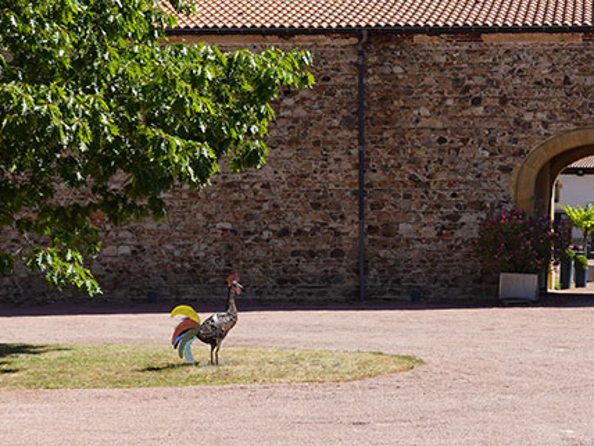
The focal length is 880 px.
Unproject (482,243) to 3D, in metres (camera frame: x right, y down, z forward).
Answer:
(3.35, 0.38, 15.66)

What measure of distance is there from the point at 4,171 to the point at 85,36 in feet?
5.59

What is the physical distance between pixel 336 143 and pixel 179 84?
25.8 feet

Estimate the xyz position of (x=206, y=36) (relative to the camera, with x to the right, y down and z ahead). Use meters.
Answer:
(-1.56, -3.40, 16.85)

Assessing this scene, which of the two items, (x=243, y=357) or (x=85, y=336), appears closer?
(x=243, y=357)

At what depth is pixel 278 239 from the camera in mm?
16775

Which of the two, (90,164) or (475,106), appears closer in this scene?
(90,164)

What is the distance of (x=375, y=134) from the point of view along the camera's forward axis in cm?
1632

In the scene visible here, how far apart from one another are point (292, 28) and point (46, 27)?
29.3ft

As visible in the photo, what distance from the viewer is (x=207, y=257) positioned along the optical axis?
56.0ft

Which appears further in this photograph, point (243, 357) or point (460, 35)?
point (460, 35)

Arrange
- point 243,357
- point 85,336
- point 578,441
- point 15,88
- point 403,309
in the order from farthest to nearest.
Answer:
point 403,309 > point 85,336 > point 243,357 > point 15,88 > point 578,441

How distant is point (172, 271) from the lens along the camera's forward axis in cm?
1723

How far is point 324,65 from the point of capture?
54.2 feet

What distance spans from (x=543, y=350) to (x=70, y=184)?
16.9ft

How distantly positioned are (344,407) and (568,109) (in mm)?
10404

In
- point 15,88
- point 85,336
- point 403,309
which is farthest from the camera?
point 403,309

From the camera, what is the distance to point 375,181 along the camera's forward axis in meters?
16.4

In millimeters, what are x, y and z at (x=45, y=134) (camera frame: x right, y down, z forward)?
(-2012, -734, 7919)

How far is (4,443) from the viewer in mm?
6195

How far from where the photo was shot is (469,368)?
8.41 m

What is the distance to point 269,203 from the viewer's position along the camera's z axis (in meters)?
16.8

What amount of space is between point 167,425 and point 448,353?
3919 mm
